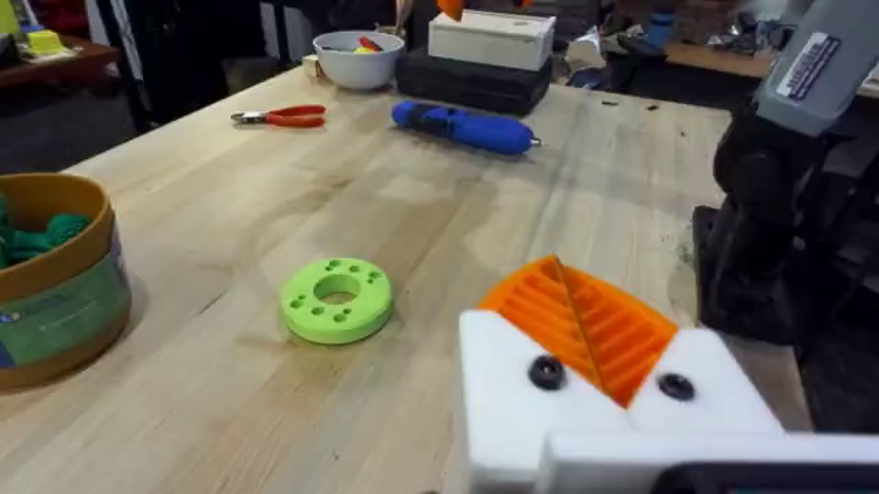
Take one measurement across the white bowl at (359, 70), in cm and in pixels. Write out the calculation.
Actual span ≈ 12.5 cm
Edge pixels: (319, 59), (396, 59)
Apparent span = 396 - 319 = 77 px
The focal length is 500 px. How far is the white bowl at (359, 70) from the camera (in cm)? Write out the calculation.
Distance = focal length · actual span / apparent span = 500 · 12.5 / 77 = 81.2 cm
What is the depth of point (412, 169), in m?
0.626
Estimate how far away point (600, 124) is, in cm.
77.3
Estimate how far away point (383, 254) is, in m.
0.478
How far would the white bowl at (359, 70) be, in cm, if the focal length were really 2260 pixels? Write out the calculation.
Distance = focal length · actual span / apparent span = 2260 · 12.5 / 77 = 366.9 cm
